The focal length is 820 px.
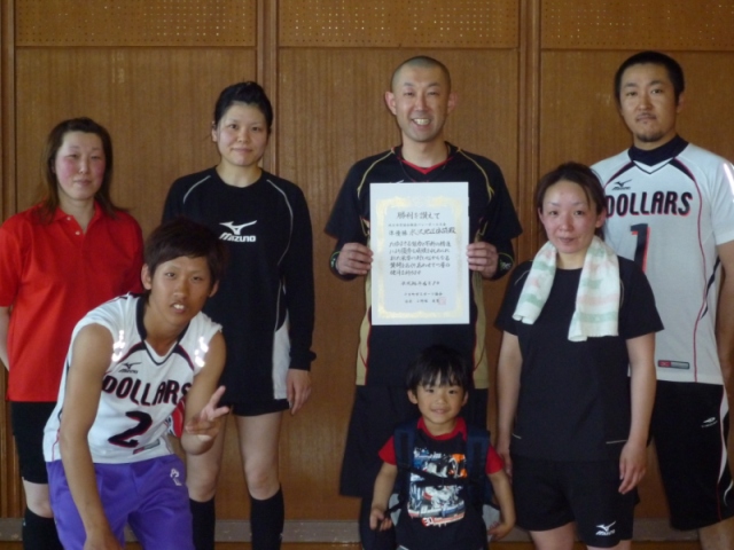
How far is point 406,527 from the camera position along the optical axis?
2.77 m

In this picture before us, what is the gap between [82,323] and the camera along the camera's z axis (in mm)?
2352

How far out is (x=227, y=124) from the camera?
3.03m

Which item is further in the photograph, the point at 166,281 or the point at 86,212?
the point at 86,212

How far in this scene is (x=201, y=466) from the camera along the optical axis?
3.10m

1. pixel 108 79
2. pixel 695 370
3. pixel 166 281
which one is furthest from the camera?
pixel 108 79

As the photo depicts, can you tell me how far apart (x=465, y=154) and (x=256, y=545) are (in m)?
1.73

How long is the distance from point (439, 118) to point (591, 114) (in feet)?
4.45

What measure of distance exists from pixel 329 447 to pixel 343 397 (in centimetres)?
27

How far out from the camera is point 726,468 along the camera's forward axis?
292cm

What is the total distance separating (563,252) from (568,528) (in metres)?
0.92

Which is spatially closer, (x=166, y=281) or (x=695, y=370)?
(x=166, y=281)

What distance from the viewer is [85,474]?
224cm

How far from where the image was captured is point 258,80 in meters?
4.01

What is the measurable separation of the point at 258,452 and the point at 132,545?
1423 mm

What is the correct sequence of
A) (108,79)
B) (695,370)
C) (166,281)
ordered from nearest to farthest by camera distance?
(166,281) < (695,370) < (108,79)

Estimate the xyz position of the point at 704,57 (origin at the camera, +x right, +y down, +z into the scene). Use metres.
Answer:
(1.66, -1.07, 4.01)

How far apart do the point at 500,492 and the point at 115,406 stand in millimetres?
1282

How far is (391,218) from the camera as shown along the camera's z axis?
298 cm

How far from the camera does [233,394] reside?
302 centimetres

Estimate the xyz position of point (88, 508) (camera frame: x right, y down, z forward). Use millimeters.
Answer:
(-758, 636, 2223)

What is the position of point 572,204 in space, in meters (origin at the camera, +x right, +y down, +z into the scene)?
(0.67, -0.23, 2.65)

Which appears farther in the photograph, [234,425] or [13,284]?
[234,425]
